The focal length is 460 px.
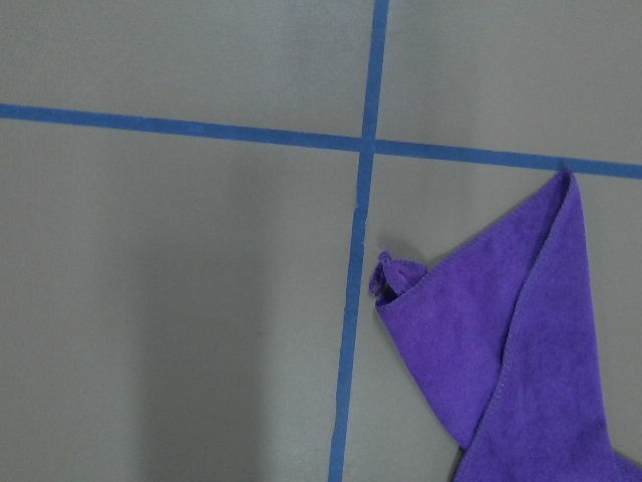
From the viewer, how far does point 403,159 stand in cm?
32.0

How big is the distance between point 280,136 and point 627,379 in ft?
0.977

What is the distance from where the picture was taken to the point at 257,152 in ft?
1.045

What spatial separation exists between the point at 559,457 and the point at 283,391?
0.649ft

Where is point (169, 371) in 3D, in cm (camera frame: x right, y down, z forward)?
(-10.6, 9.1, 32.0)

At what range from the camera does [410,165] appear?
32.0cm

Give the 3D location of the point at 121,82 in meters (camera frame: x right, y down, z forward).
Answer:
(-0.137, -0.107, 0.317)

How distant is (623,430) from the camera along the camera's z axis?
0.327 meters

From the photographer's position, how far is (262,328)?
0.321 m

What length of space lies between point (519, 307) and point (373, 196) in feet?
0.411

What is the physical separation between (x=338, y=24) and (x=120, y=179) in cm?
18.3

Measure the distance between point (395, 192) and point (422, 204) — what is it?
0.021 metres

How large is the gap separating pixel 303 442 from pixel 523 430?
15.2 cm

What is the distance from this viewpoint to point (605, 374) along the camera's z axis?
327 mm

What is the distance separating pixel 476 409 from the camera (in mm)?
318

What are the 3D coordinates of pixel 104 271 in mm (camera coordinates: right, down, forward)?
(-149, 22, 318)

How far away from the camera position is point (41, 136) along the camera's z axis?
31.7 centimetres

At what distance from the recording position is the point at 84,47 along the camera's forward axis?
31.8 centimetres
